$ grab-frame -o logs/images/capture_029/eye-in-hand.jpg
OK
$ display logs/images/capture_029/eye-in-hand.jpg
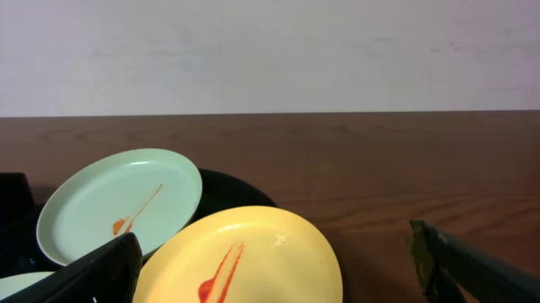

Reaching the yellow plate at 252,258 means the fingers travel 15 millimetres left, 135 millimetres down and 127 millimetres forward.
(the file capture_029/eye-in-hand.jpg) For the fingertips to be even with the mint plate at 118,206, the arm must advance 205 millimetres.
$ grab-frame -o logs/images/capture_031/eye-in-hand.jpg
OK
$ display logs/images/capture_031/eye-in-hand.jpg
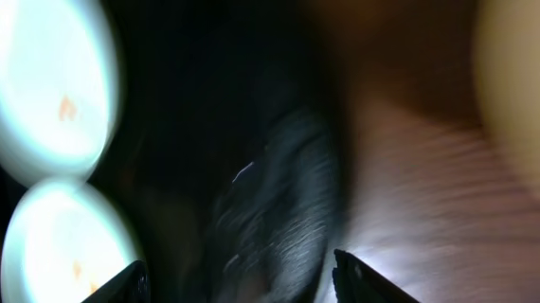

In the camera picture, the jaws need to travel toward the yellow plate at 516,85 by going up.
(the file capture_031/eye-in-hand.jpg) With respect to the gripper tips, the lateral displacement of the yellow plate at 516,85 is 121 millimetres right.
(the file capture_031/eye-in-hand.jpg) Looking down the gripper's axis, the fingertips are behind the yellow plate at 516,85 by 63 millimetres.
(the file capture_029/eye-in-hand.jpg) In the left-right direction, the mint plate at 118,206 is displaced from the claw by 187 millimetres left.
